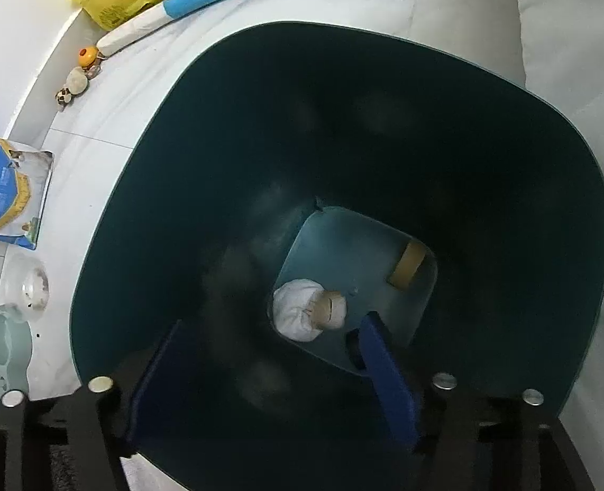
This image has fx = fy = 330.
Prompt: Could you tell me how far apart the crumpled white tissue at (294, 310) and the spot at (407, 266) really are (cm)? A rough figure will do. Just the number.
Response: 14

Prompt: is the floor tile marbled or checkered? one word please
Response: marbled

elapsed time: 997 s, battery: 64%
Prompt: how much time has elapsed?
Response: 997 s have elapsed.

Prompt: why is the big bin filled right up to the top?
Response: it isn't full, there are just a few small things at the bottom.

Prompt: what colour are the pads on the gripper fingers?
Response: the gripper pads are dark blue.

Prompt: Could you check if the crumpled white tissue at (294, 310) is closer to the camera than 30 centimeters?
Response: No.

